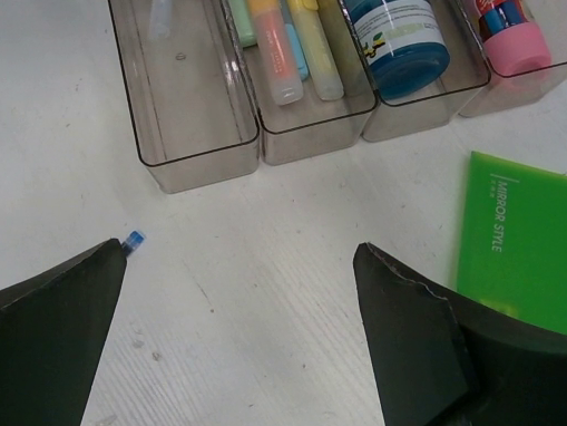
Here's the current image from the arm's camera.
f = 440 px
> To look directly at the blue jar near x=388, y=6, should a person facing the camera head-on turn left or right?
Left.
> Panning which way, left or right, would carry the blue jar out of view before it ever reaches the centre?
Left.
